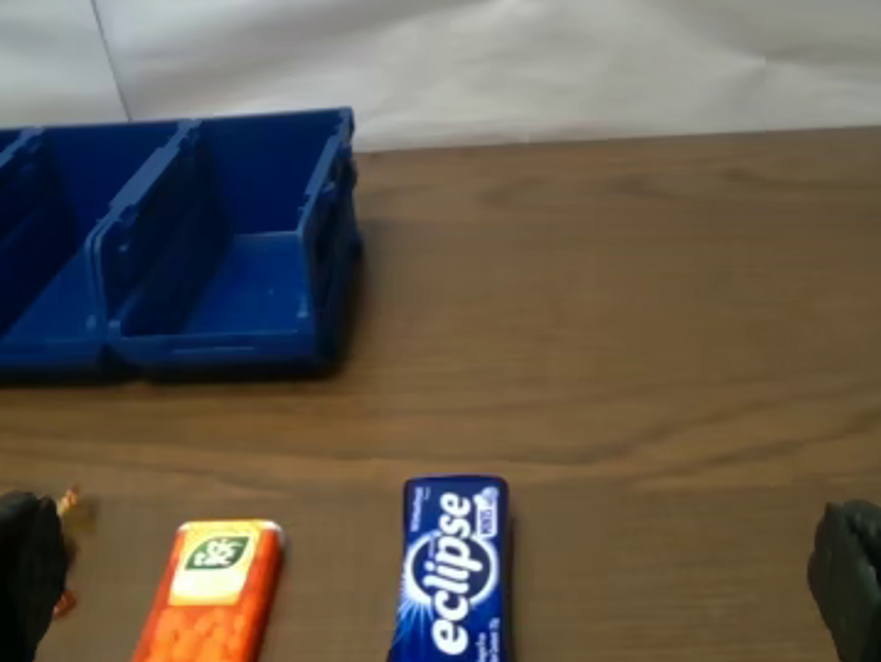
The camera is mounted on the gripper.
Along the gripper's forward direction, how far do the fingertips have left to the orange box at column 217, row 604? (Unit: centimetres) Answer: Something like 10.6 cm.
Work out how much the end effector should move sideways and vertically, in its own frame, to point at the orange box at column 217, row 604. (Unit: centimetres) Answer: Move the gripper 7.8 cm left and 15.6 cm down.
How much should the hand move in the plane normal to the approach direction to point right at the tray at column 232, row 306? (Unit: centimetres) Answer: The sideways and vertical offset from the gripper's axis to the tray at column 232, row 306 is 12.4 cm left and 16.3 cm down.
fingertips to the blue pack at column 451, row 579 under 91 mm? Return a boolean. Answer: False
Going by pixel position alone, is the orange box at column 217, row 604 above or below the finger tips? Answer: The orange box at column 217, row 604 appears below the finger tips in the frame.
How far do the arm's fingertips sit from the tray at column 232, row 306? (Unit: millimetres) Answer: About 366 mm.
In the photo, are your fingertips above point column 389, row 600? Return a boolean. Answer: True.
